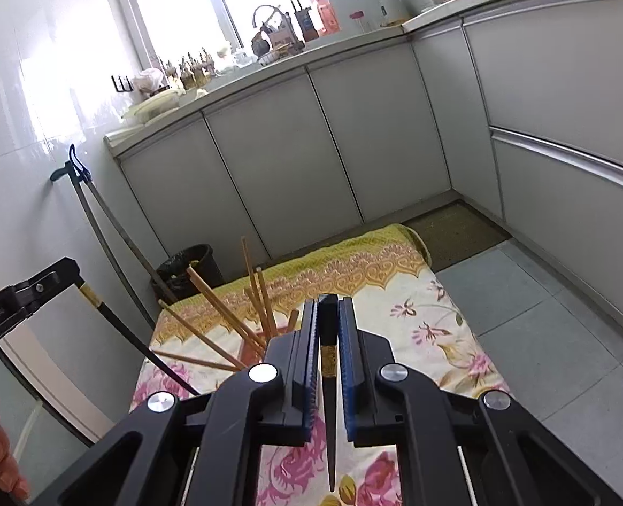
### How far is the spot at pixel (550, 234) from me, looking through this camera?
704 mm.

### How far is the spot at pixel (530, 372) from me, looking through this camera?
591 mm.

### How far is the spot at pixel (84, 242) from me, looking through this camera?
822 mm.

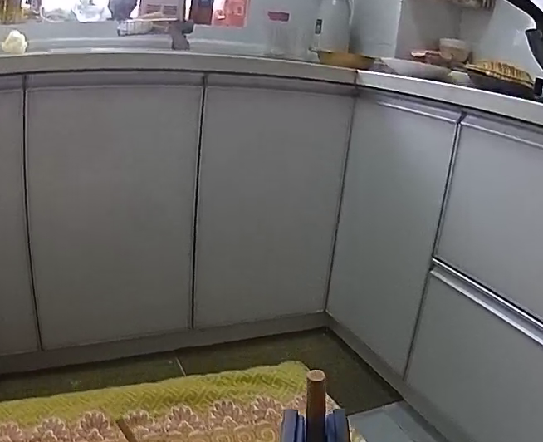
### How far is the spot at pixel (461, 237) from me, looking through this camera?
994 mm.

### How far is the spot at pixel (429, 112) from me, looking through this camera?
1070 mm.

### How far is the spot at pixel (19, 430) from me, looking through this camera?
570 mm.

